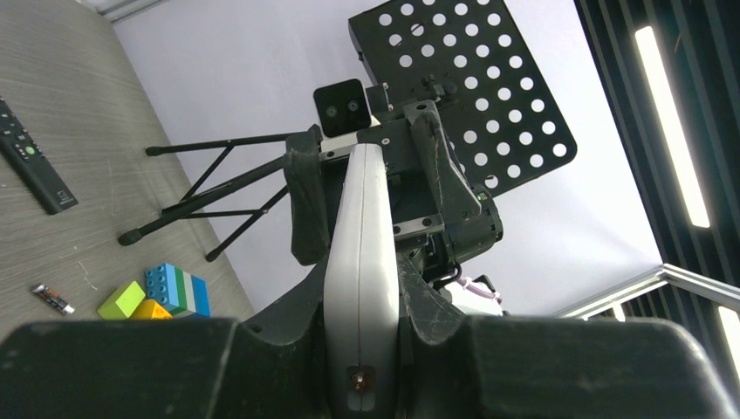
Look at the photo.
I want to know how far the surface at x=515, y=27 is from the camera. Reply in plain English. It's roughly 26.1 in from the lens.
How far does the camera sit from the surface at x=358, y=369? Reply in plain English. It's 3.2 in away.
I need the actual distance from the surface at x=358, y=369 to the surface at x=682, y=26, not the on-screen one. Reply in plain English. Roughly 100.9 in.
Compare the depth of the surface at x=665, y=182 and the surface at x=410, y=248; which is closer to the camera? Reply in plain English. That would be the surface at x=410, y=248.
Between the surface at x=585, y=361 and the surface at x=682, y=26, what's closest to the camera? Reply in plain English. I'd say the surface at x=585, y=361.
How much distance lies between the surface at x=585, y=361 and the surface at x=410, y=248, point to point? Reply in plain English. It's about 8.3 in.
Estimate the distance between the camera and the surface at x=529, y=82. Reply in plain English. 25.8 in from the camera.
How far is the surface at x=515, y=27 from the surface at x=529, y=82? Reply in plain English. About 4.1 in, straight-line.
